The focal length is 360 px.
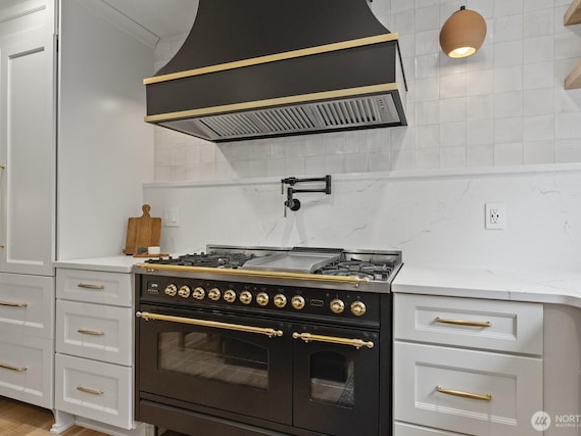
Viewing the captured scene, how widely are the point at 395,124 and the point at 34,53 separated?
6.30ft

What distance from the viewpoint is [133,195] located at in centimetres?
233

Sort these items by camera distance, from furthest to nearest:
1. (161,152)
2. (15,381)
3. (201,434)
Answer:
(161,152) → (15,381) → (201,434)

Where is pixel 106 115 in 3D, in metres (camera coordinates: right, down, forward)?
(-1.09, -0.60, 2.14)

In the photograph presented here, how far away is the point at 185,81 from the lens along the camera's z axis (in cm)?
170

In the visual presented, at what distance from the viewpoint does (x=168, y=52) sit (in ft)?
8.00

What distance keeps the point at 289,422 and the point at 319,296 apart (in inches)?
20.4

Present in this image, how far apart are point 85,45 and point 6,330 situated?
5.30 ft

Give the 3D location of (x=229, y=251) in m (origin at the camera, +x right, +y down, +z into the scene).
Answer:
(-0.36, 0.20, 2.13)

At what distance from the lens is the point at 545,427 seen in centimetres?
110

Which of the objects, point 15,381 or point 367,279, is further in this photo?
point 15,381

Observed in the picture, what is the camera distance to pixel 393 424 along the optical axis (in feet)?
4.15

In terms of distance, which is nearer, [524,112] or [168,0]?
[524,112]

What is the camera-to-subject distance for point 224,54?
1.64m

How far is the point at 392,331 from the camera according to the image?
1262 millimetres

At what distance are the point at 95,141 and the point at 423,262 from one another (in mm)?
1919

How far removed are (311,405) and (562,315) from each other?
0.91 meters

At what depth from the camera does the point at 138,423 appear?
1.73 m

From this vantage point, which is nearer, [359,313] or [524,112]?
[359,313]

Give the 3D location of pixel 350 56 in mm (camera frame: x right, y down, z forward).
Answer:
(239, -636, 1400)

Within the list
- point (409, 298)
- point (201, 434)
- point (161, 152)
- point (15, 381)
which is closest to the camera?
point (409, 298)

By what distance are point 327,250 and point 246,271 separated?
588 millimetres

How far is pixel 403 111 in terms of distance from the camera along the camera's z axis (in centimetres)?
167
